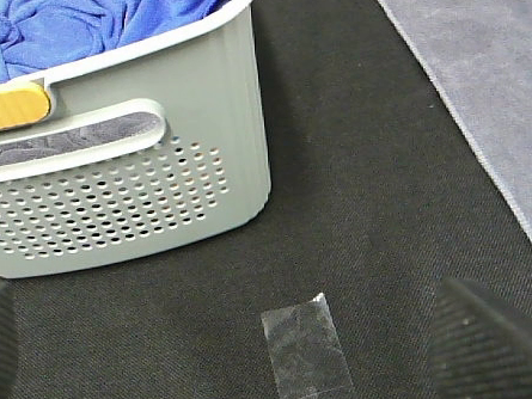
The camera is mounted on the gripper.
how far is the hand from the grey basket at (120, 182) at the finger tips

259 mm

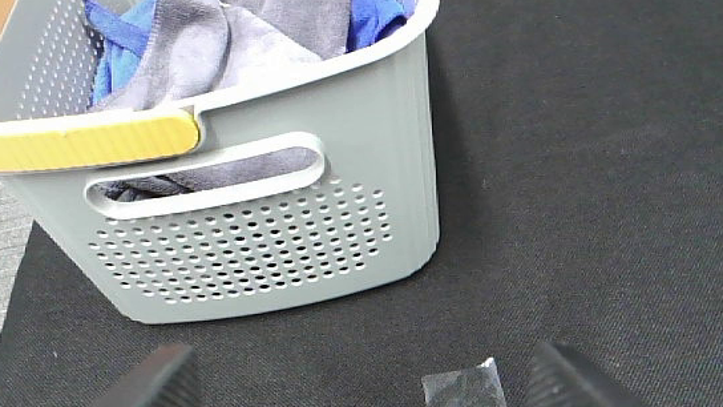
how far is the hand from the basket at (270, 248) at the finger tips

272 mm

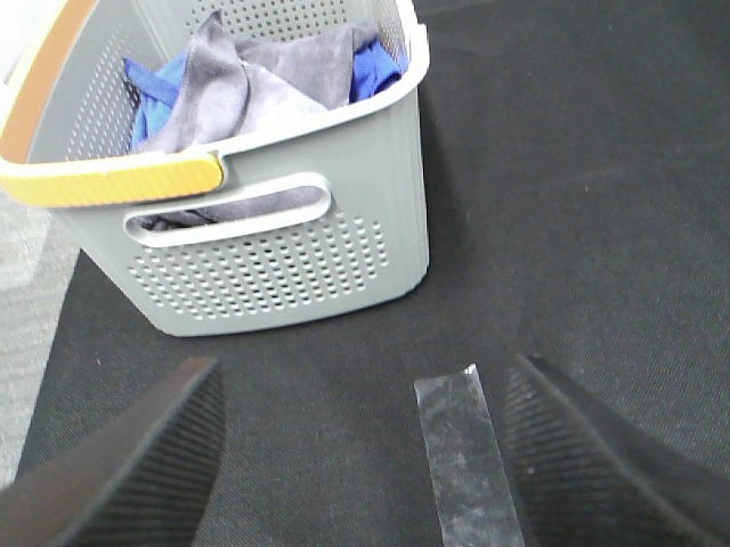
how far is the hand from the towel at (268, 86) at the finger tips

419 mm

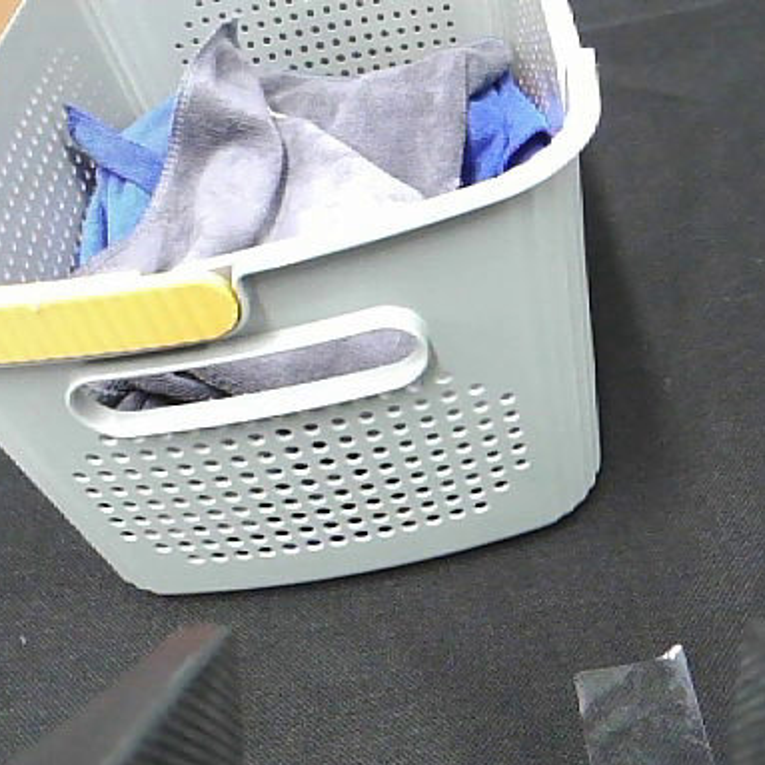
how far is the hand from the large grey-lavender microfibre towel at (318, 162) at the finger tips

414 mm

